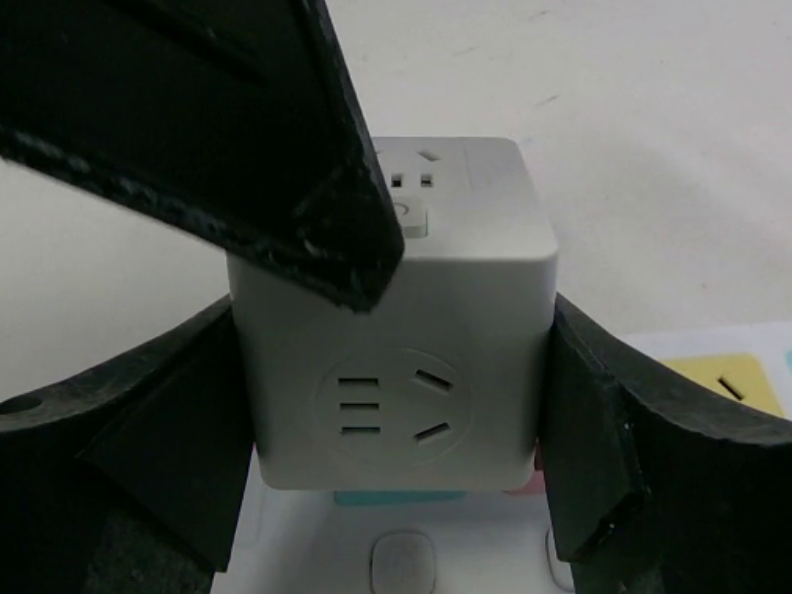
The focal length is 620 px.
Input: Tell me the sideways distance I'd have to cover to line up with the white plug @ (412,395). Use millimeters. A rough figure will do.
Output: 4 mm right
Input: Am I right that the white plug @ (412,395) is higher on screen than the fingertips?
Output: no
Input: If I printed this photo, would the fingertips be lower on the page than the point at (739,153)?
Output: yes
